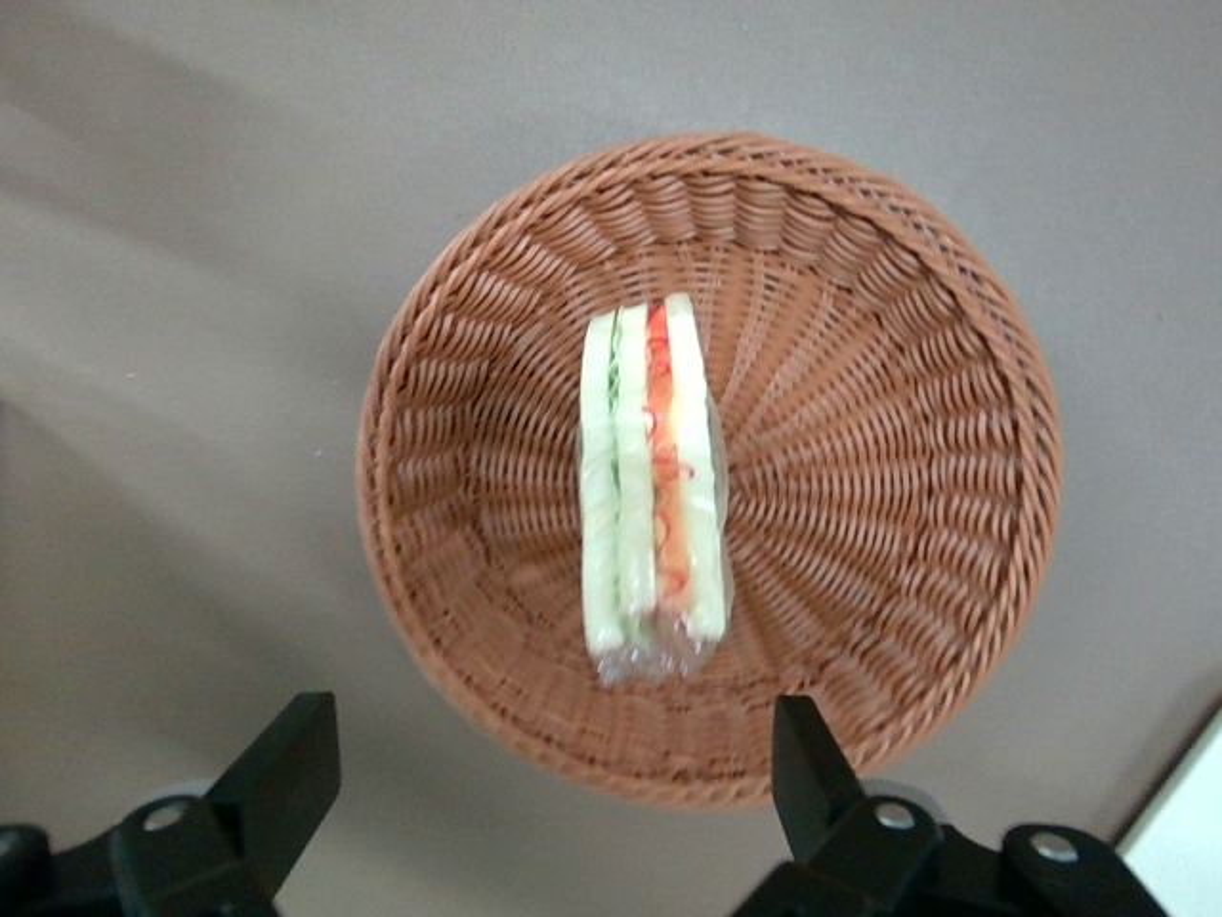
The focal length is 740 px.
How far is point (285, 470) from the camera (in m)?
0.382
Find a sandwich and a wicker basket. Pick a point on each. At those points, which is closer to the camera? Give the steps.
Sandwich: pixel (655, 478), depth ≈ 26.9 cm
Wicker basket: pixel (919, 574), depth ≈ 34.6 cm
Comparison: 26.9 < 34.6
Closer: sandwich
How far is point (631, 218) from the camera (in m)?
0.306
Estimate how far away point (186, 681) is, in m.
0.417
